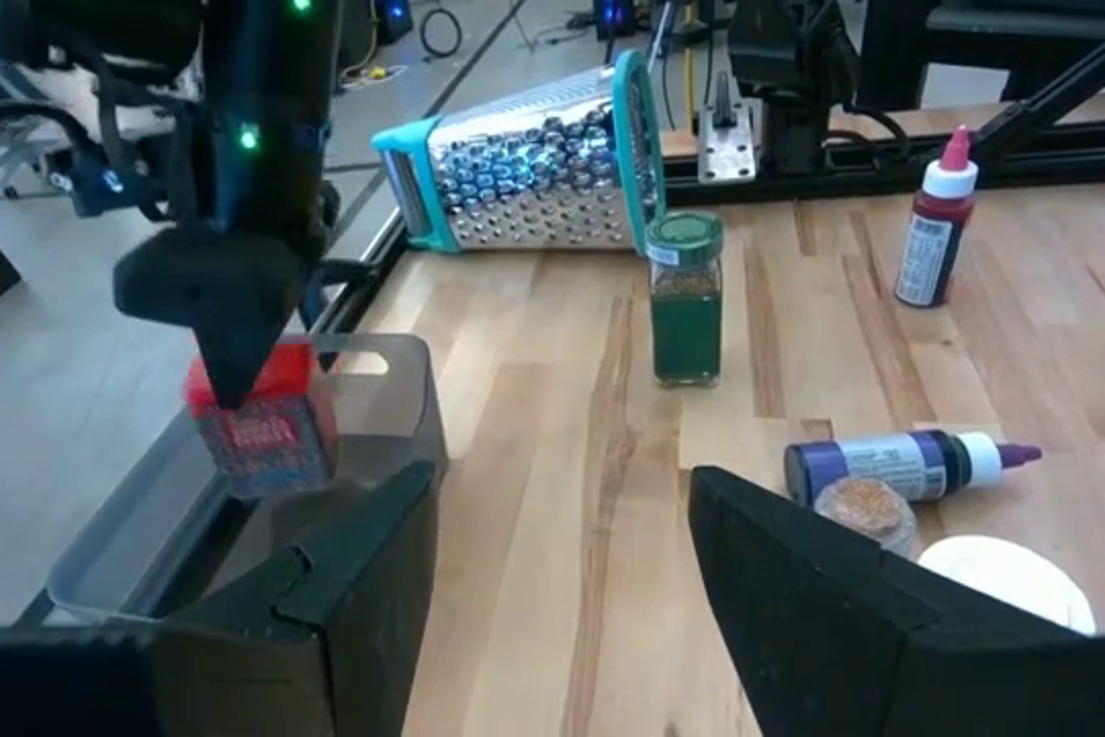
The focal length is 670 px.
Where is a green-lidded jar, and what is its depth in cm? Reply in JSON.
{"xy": [684, 236], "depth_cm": 38.2}
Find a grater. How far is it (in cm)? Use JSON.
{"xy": [528, 172], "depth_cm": 53.2}
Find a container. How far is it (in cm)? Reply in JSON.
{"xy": [174, 539], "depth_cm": 37.4}
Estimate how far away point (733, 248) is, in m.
0.554
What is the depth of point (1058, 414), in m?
0.369
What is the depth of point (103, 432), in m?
1.905
